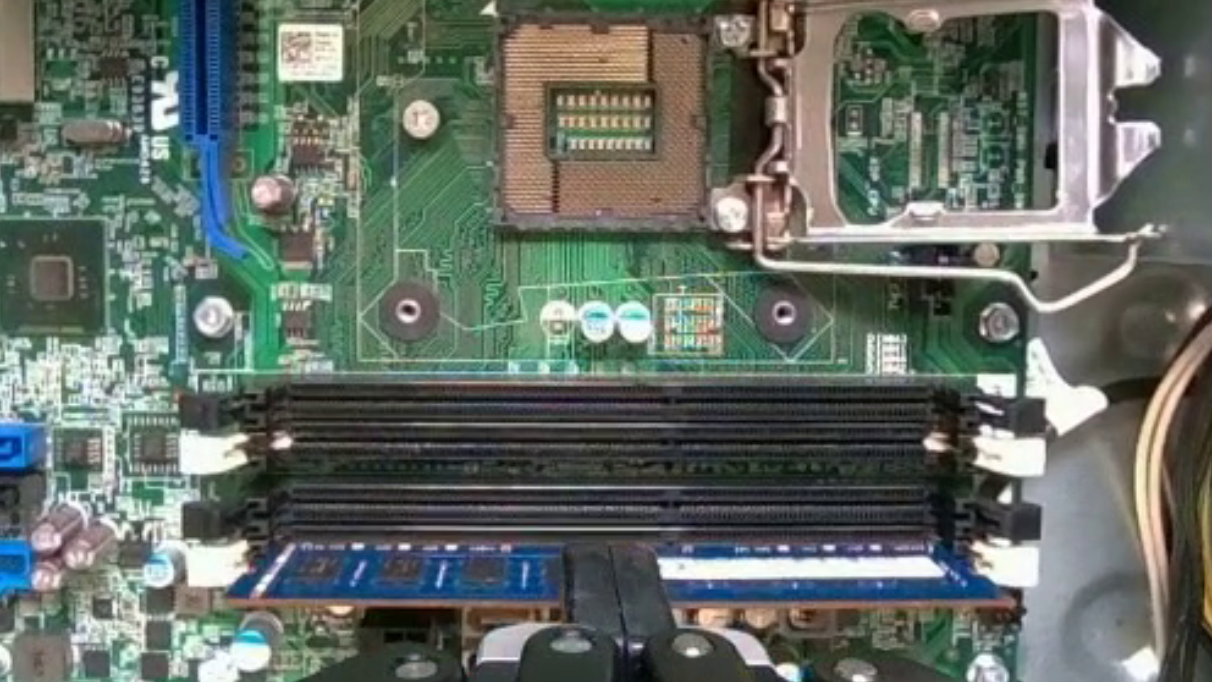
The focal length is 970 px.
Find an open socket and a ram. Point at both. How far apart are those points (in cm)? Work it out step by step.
Open socket: at (602, 118), depth ≈ 19.1 cm
Ram: at (416, 570), depth ≈ 17.6 cm
Difference across the image ≈ 9.2 cm
Depth difference = 19.1 − 17.6 = 1.5 cm
Straight-line distance = √(difference across the image² + depth difference²) = √(9.2² + 1.5²) = 9.3 cm
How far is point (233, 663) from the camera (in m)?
0.196
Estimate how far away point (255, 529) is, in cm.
18.3
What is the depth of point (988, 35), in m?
0.191
